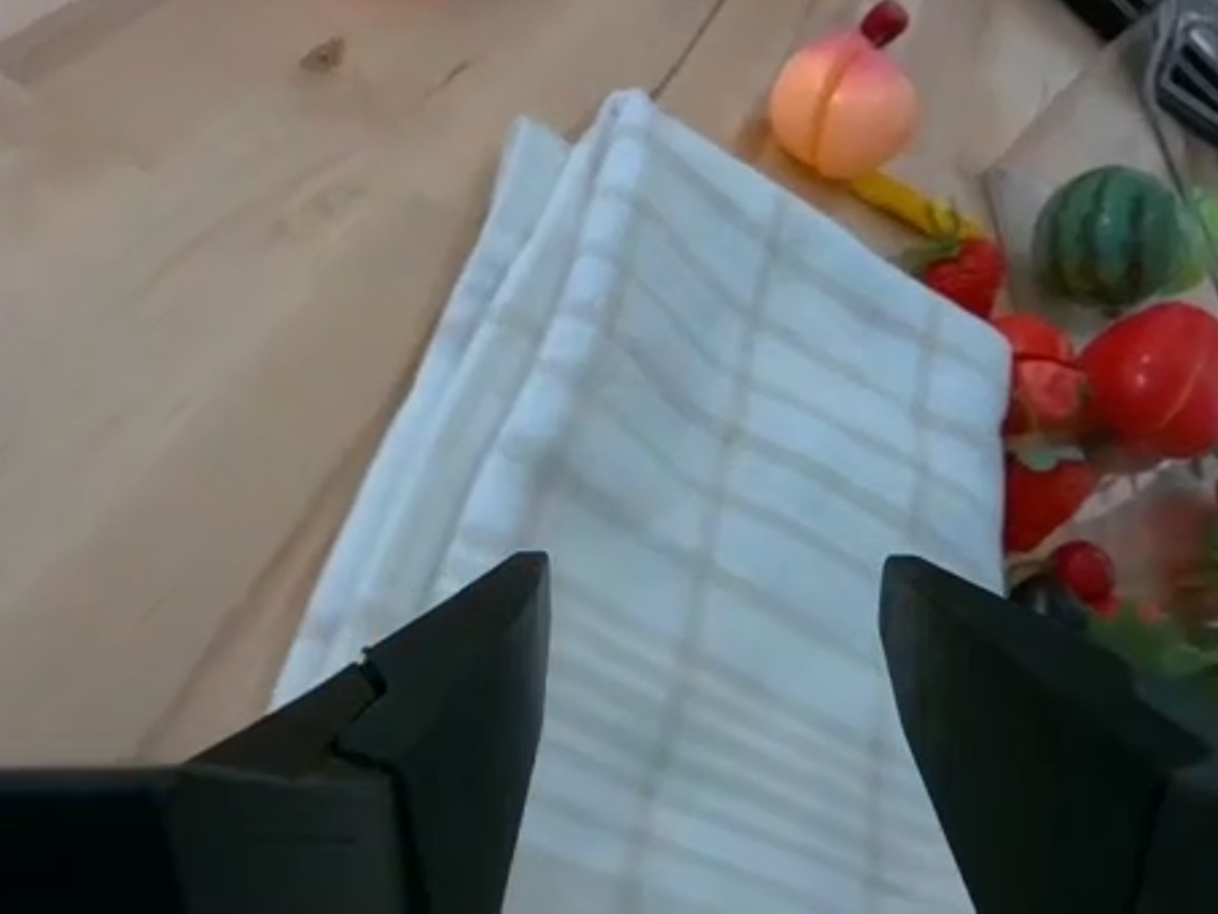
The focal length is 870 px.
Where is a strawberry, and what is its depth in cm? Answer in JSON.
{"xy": [1047, 479], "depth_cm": 29.1}
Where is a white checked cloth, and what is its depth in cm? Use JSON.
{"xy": [700, 415], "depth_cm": 22.7}
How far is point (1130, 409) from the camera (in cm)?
33.2
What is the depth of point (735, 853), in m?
0.187
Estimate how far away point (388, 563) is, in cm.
17.0
